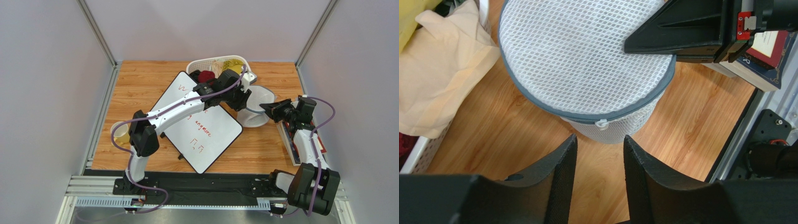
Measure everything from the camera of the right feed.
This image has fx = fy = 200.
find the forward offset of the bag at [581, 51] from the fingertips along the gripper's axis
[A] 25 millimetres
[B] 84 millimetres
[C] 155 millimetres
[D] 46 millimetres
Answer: B
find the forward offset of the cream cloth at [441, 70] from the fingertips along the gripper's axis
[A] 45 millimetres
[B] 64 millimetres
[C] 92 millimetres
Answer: C
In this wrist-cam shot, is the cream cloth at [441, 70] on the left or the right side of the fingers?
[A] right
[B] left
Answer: B
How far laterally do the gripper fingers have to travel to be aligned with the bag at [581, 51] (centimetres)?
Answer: 1.8 centimetres left
